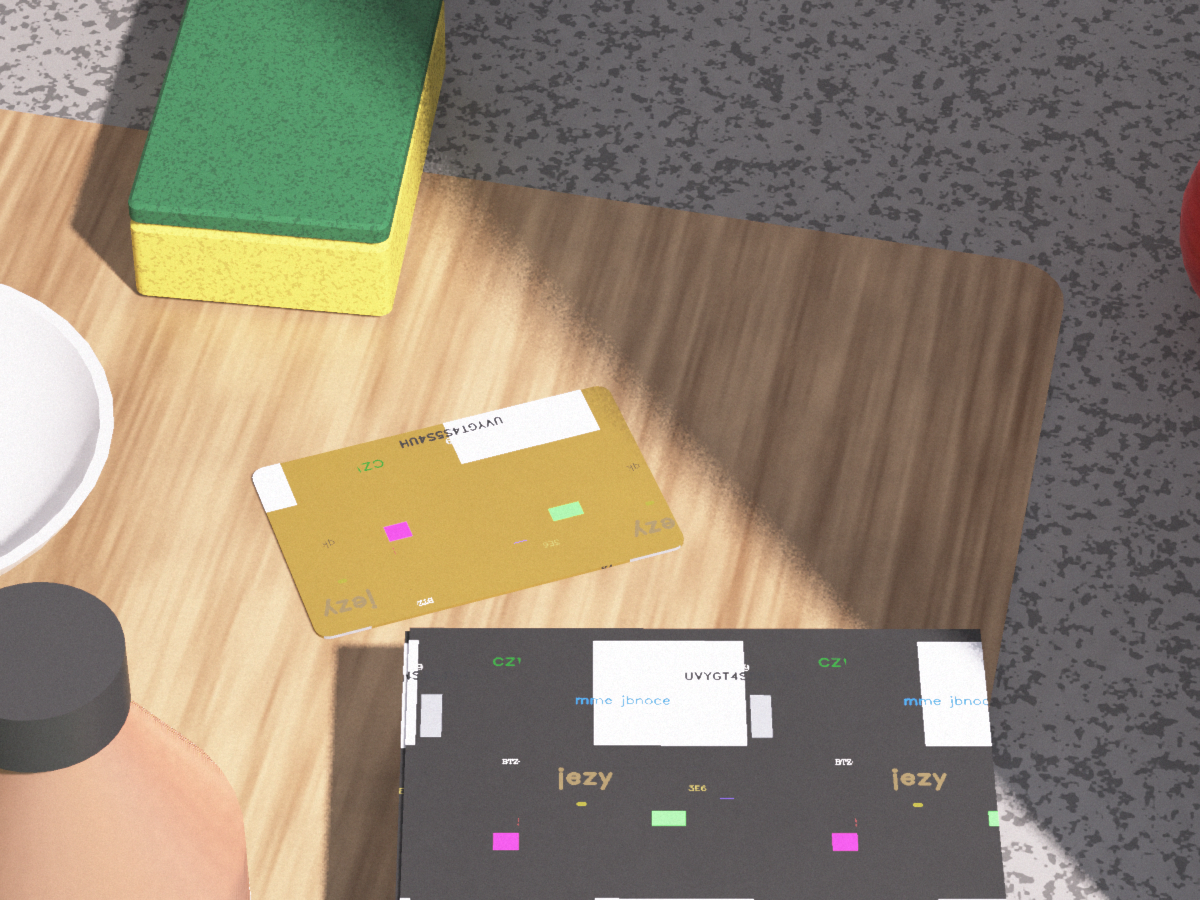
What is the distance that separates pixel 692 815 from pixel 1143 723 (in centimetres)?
11.5

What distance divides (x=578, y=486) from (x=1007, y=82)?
17.9 centimetres

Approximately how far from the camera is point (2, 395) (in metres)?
0.922

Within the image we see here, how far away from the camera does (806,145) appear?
99.8 centimetres

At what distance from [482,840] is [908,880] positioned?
8.5 cm

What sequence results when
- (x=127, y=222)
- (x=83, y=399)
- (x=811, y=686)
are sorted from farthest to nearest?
(x=127, y=222), (x=83, y=399), (x=811, y=686)

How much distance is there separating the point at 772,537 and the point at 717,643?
0.067 m

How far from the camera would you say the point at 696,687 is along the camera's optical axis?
83.4 centimetres

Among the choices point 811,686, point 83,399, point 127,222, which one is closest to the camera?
point 811,686

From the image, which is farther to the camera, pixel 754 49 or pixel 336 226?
pixel 754 49

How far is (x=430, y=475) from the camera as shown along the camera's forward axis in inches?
36.03

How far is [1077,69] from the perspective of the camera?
1019 millimetres

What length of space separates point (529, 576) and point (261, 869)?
0.323ft

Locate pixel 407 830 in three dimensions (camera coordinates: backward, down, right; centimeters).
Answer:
(-80.7, 7.6, -3.8)

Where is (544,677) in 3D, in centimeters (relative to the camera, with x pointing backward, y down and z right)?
(-83.5, 4.7, -1.1)

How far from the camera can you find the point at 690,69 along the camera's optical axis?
1.017 meters

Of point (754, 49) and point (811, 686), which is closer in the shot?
point (811, 686)

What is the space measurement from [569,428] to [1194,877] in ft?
0.599

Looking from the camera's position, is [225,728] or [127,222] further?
[127,222]

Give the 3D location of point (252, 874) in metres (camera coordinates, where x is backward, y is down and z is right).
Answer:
(-0.836, 0.088, -0.072)

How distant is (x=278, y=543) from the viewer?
901 mm

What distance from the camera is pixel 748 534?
0.905 m

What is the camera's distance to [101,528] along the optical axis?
904 mm
